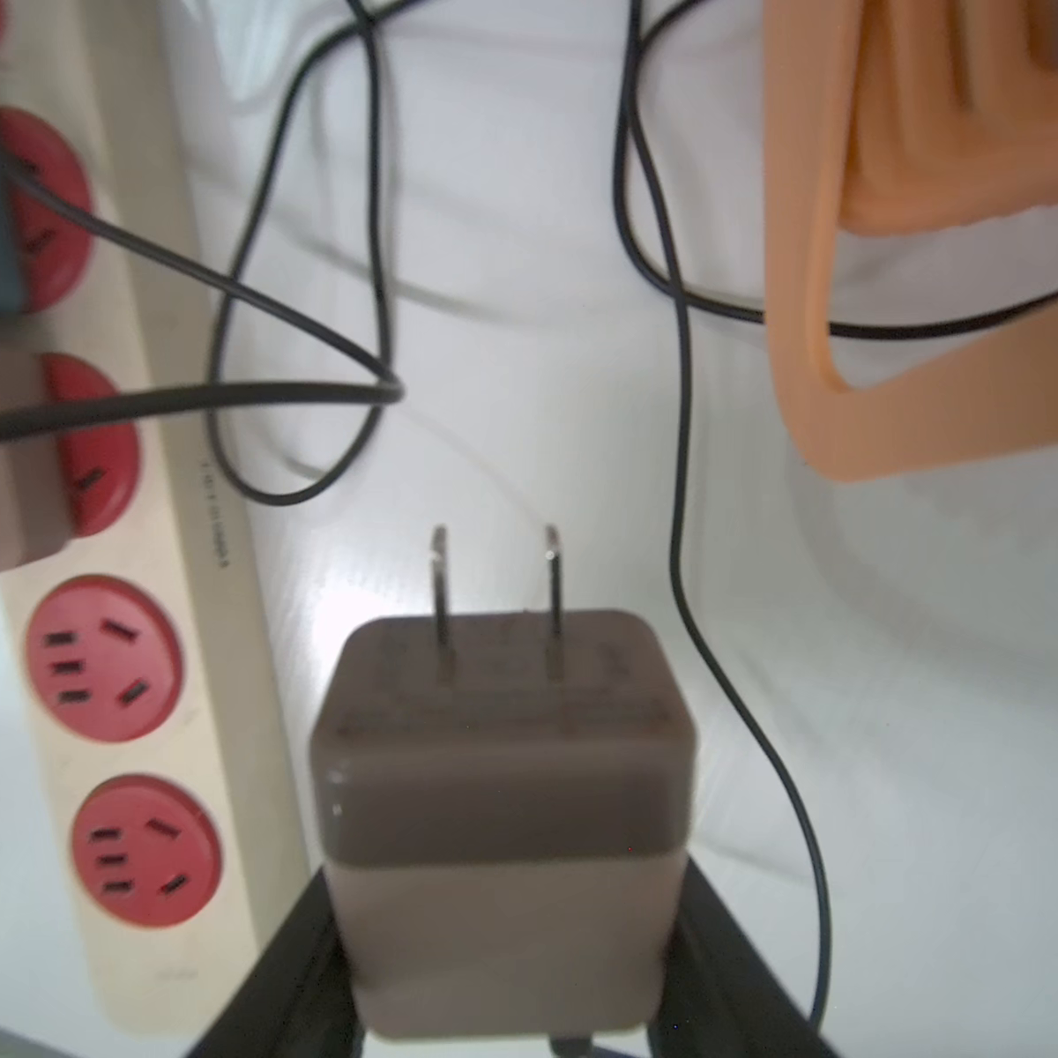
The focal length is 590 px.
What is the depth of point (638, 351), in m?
0.15
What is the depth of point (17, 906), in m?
0.18
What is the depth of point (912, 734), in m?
0.16
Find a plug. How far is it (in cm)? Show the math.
Pixel: (505, 736)
Edges: (313, 782), (692, 782)
Size in pixels = 692 - 313 = 379 px
True size ~ 3.9 cm
Distance from the camera = focal length * true size / size in pixels = 590 * 3.9 / 379 = 6.1 cm
